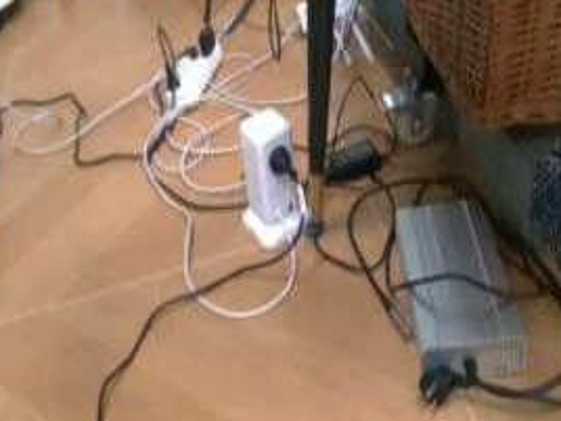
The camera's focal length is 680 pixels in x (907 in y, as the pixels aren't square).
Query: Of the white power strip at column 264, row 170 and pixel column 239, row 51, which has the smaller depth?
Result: white power strip at column 264, row 170
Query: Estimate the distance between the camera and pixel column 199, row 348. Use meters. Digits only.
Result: 1.06
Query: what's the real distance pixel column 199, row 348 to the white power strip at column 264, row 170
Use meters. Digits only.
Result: 0.25
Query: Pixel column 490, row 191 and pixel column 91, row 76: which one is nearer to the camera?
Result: pixel column 490, row 191
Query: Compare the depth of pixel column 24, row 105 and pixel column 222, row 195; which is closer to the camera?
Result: pixel column 222, row 195
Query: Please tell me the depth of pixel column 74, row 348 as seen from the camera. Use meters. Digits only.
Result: 1.10
